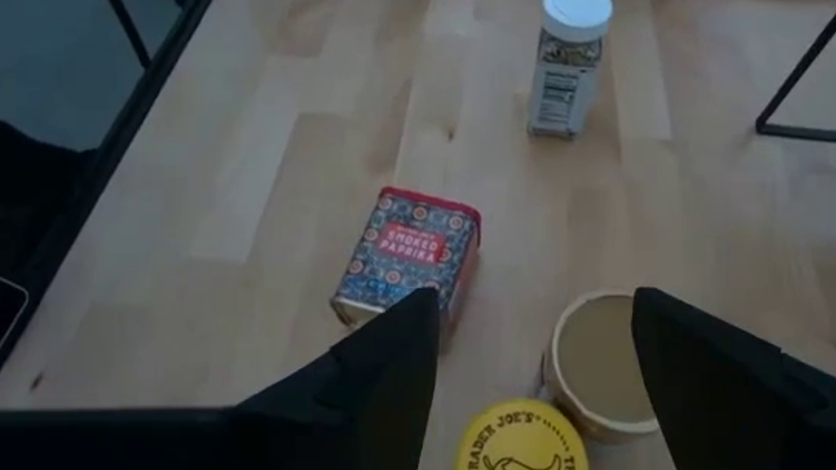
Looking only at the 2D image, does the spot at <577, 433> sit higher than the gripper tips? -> No.
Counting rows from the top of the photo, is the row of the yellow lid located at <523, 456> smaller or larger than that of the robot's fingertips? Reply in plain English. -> The row number is larger for the yellow lid located at <523, 456>.
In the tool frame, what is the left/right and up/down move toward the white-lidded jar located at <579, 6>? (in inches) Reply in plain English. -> The alignment correction needed for the white-lidded jar located at <579, 6> in gripper coordinates is 1.8 in right and 2.9 in up.
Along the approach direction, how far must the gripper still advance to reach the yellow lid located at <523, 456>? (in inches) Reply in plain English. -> Only counting the approach direction, the yellow lid located at <523, 456> is forward of the fingertip plane by 1.6 in.
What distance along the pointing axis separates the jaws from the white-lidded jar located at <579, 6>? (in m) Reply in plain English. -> Along the tool axis, the white-lidded jar located at <579, 6> sits beyond the tool tip by 0.248 m.
